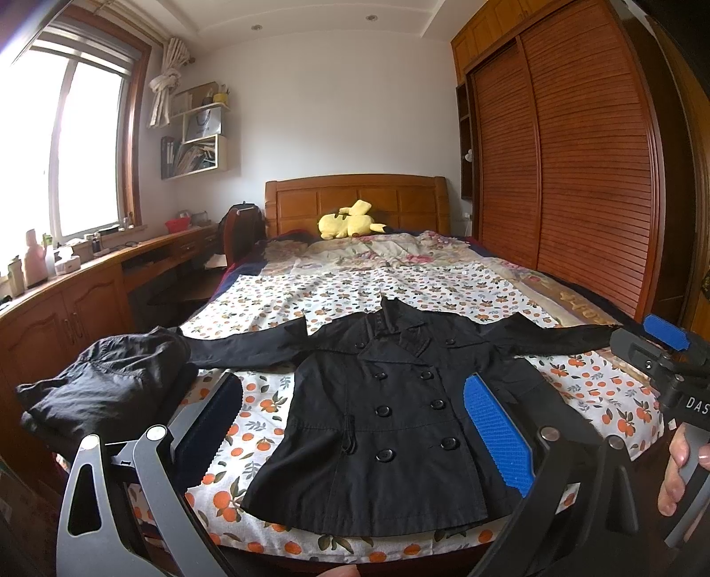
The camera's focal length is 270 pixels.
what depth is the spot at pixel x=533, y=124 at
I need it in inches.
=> 36.2 inches
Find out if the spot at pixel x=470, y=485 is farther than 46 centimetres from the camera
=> nope
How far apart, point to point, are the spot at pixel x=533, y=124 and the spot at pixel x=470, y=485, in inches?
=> 58.1 inches
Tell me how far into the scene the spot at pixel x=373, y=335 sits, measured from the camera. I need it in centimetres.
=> 67.7 centimetres
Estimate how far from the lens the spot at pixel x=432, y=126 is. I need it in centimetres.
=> 189.8 centimetres
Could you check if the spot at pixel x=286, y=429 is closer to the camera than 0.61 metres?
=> yep
